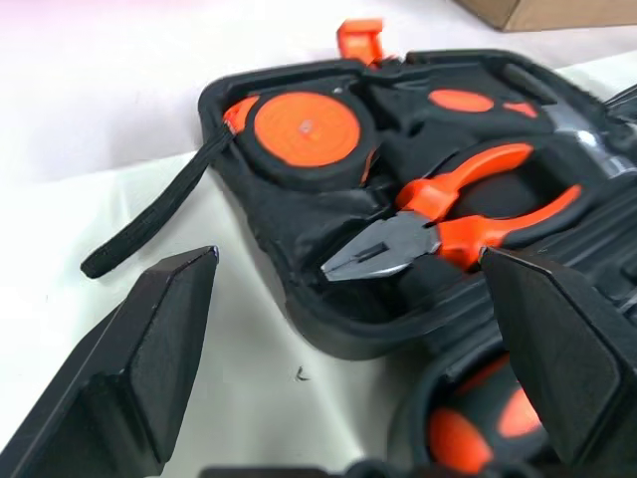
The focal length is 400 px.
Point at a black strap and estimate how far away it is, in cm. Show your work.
Position in the image: (151, 219)
Edge pixels: (89, 277), (232, 136)
Apparent span = sqrt((232 - 89)^2 + (277 - 136)^2) = 201 px
Real span ≈ 7.3 cm
Depth = focal length * real span / apparent span = 400 * 7.3 / 201 = 14.5 cm
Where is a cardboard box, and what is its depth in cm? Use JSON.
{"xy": [510, 15], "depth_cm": 35.6}
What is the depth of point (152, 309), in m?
0.068
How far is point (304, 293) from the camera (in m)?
0.119
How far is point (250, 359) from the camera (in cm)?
13.0
